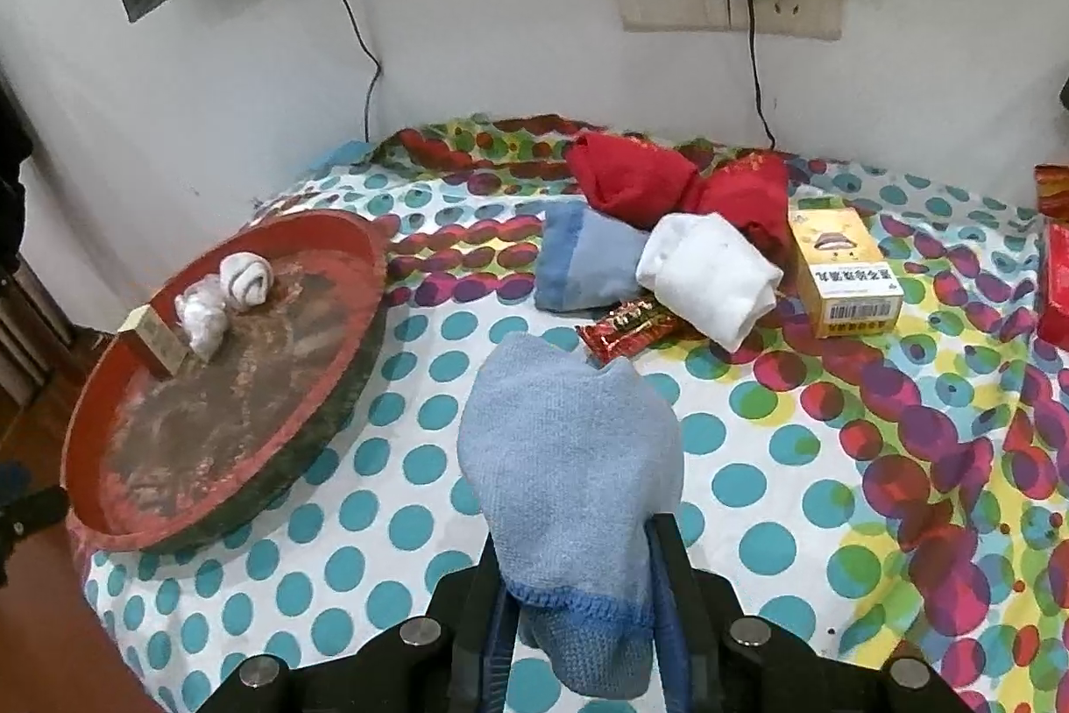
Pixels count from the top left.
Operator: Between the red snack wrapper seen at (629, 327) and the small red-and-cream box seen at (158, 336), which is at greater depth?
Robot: The small red-and-cream box.
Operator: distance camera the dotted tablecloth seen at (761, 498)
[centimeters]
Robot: Roughly 22.6 centimeters.
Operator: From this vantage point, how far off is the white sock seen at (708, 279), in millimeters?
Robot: Roughly 249 millimeters.
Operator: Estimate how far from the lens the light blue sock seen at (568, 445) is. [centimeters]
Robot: Roughly 10.6 centimeters.
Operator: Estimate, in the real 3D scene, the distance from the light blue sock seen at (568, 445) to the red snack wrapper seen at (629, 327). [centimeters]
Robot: Roughly 18.3 centimeters.
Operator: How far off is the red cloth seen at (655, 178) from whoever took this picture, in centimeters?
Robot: Roughly 29.7 centimeters.
